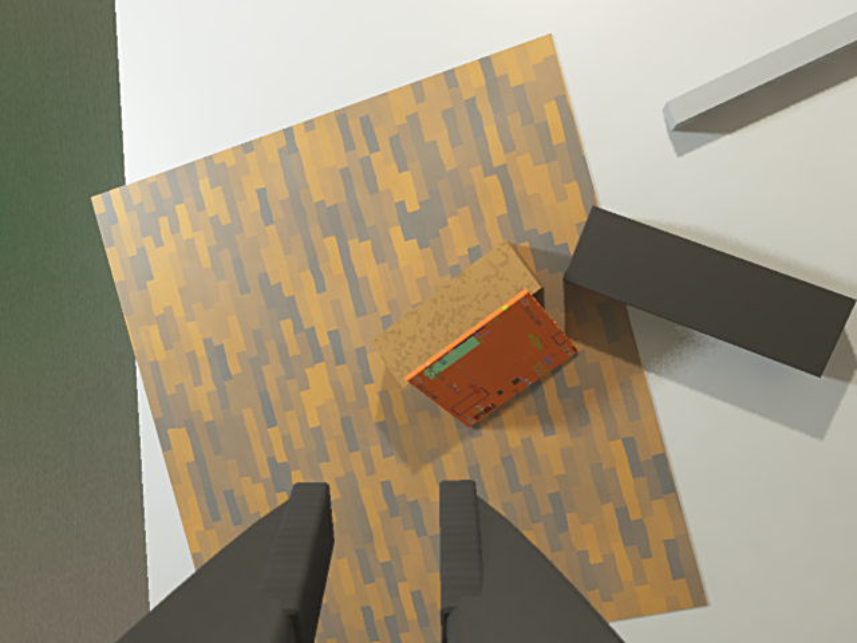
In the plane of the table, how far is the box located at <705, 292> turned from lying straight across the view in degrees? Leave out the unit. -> 21
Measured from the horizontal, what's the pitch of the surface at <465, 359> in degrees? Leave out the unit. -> 48
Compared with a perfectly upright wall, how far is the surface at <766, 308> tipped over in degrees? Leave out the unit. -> 90
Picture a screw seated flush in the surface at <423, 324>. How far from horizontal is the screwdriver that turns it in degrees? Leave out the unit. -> 90
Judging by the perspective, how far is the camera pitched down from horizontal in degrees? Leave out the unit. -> 78
